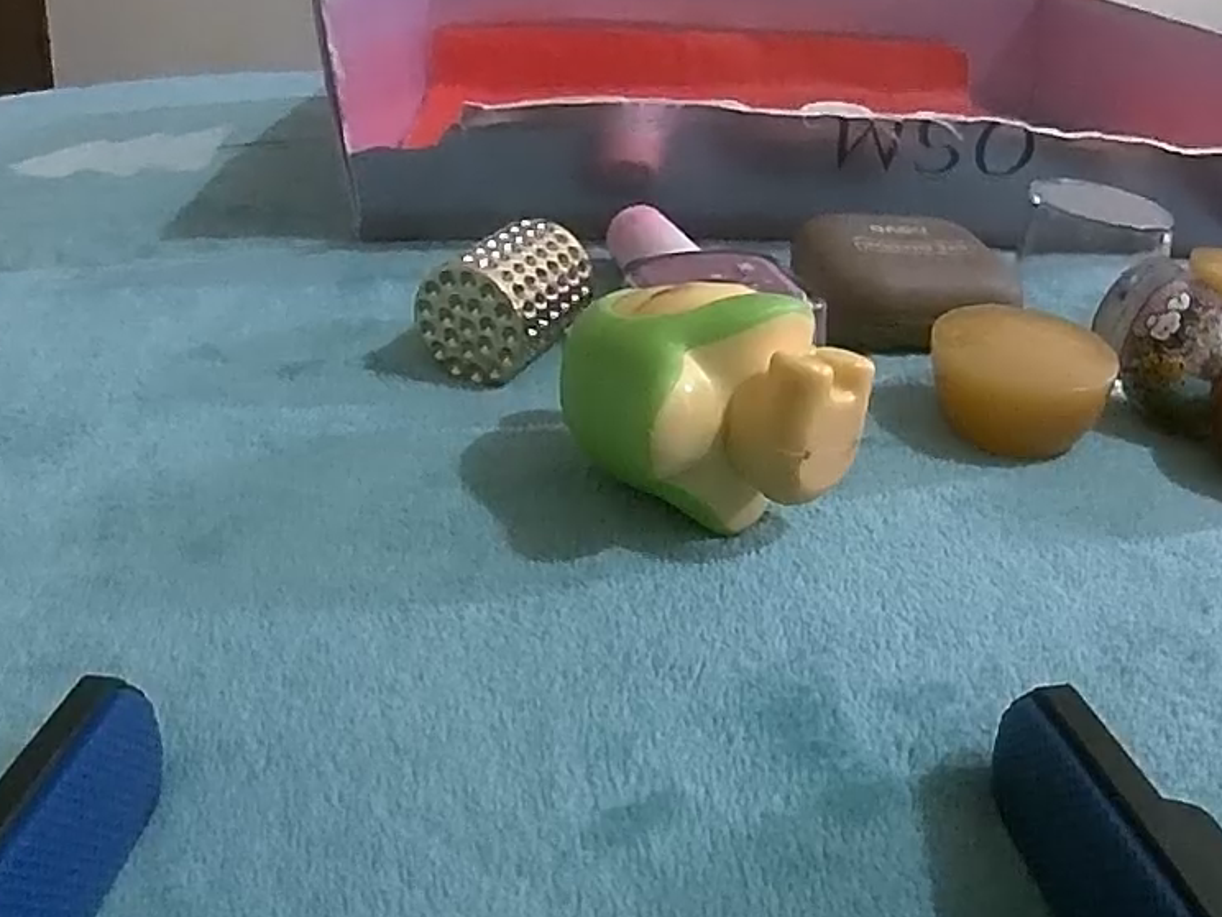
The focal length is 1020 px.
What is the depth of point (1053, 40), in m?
0.44
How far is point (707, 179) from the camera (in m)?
0.26
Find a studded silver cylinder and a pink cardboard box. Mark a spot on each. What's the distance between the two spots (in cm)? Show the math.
Studded silver cylinder: at (493, 308), depth ≈ 19.0 cm
Pink cardboard box: at (1058, 84), depth ≈ 44.0 cm
Gap in the image plane ≈ 28.9 cm
Depth gap = 44.0 - 19.0 = 25.0 cm
Distance = sqrt(gap in the image plane^2 + depth gap^2) = sqrt(28.9^2 + 25.0^2) = 38.2 cm
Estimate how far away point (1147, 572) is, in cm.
14.3
